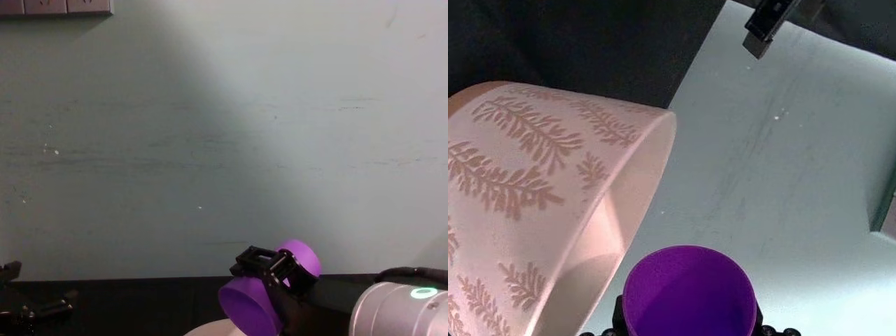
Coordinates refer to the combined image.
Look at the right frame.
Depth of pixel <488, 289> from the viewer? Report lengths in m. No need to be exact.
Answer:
0.10m
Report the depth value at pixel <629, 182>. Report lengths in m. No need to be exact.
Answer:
0.21m
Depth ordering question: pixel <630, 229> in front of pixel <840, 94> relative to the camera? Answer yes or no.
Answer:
Yes
